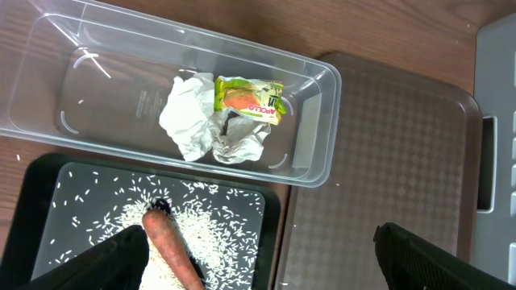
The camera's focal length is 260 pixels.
> Quick check: fingertips to the dark brown serving tray seen at (404, 180), along the approach axis, how far?
261 millimeters
> How far is the black tray seen at (35, 201) from my fingertips?
309 millimeters
> Must the jaws be moved left so they line up with the dark brown serving tray seen at (404, 180)?
No
> Please report the left/right offset of the carrot seen at (158, 225) from the gripper.
113 millimeters to the left
> How much approach distance remains between the fingertips and the carrot seen at (158, 225)?
151 millimeters
